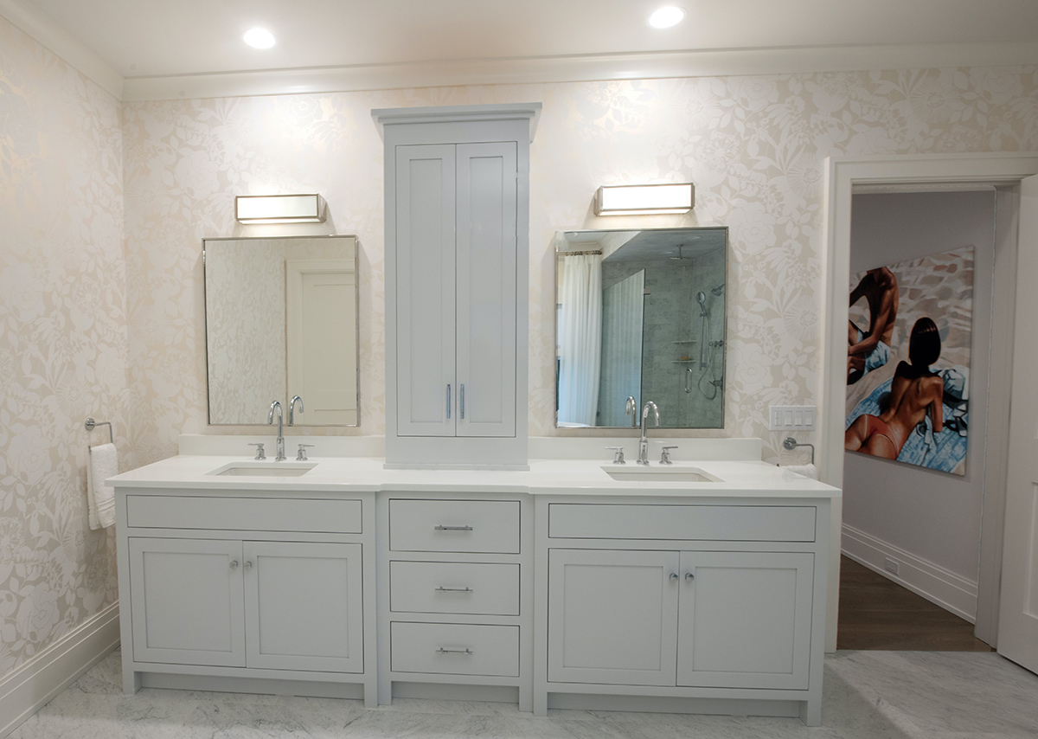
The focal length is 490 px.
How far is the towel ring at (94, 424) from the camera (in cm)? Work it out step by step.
Edge pixels: (84, 424), (113, 439)
Actual size ≈ 14.6 cm
Apparent size = √((113 − 84)² + (439 − 424)²) = 33 px
Distance from the camera = focal length × actual size ÷ apparent size = 490 × 14.6 ÷ 33 = 216.8 cm
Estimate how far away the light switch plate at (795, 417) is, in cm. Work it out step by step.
Edge pixels: (769, 417), (816, 417)
Actual size ≈ 21.6 cm
Apparent size = 816 − 769 = 47 px
Distance from the camera = focal length × actual size ÷ apparent size = 490 × 21.6 ÷ 47 = 225.2 cm
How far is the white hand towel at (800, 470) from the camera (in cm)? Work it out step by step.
Edge pixels: (779, 466), (818, 478)
Actual size ≈ 17.8 cm
Apparent size = √((818 − 779)² + (478 − 466)²) = 41 px
Distance from the camera = focal length × actual size ÷ apparent size = 490 × 17.8 ÷ 41 = 212.7 cm
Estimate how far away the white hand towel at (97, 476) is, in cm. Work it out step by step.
Edge pixels: (102, 444), (102, 527)
Actual size ≈ 36.0 cm
Apparent size = 527 − 444 = 83 px
Distance from the camera = focal length × actual size ÷ apparent size = 490 × 36.0 ÷ 83 = 212.5 cm
